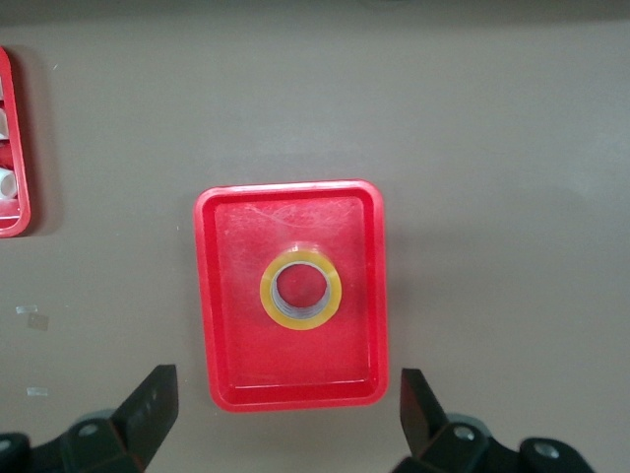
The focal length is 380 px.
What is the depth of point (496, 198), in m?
0.562
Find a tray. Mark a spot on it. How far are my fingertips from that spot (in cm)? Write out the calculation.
Where the fingertips would meet: pixel (292, 376), depth ≈ 16.4 cm
Tray: pixel (288, 396), depth ≈ 57.0 cm
Ahead = object depth - fingertip depth = 57.0 - 16.4 = 40.6 cm
Right of the fingertips ≈ -3.2 cm
Down from the fingertips ≈ 17.8 cm
Straight-line distance = √(ahead² + right² + down²) = √(40.6² + (-3.2)² + 17.8²) = 44.4 cm
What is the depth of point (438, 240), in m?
0.568
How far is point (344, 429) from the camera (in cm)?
60.1
